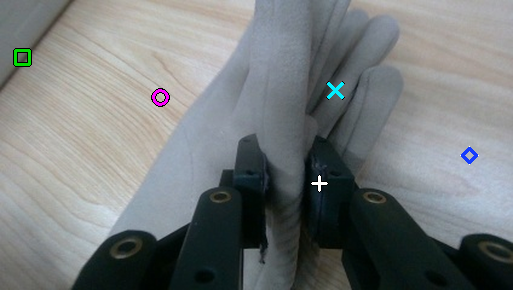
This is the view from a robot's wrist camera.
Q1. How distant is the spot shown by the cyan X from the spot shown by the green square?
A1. ~23.8 centimeters

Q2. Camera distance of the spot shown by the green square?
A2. ~20.2 centimeters

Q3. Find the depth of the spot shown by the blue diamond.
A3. ~11.4 centimeters

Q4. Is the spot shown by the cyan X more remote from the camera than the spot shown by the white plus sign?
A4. yes

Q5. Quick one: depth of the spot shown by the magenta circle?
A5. ~16.3 centimeters

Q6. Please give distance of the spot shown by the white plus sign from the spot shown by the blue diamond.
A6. ~8.4 centimeters

